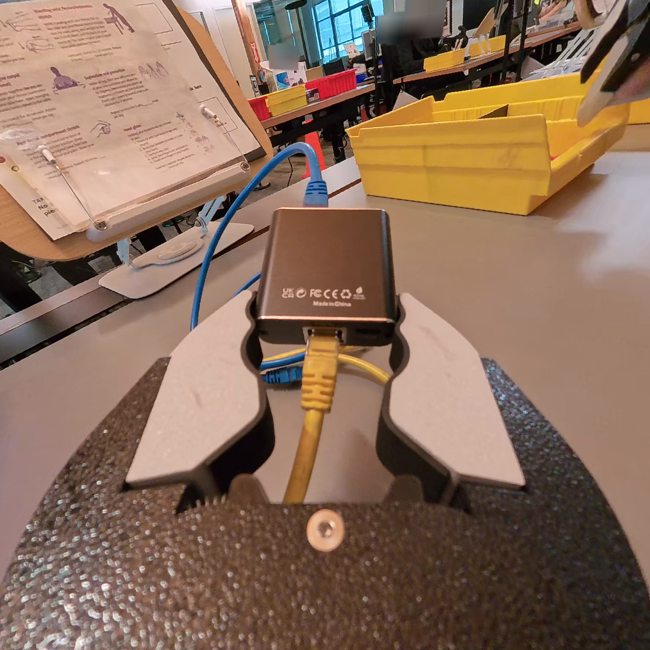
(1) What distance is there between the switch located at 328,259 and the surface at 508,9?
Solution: 2627 millimetres
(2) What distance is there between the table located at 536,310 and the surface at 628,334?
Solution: 54 millimetres
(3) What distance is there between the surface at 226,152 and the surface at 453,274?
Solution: 336 millimetres
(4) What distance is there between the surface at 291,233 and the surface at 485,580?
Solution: 117 millimetres
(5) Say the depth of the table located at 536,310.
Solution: 235 millimetres
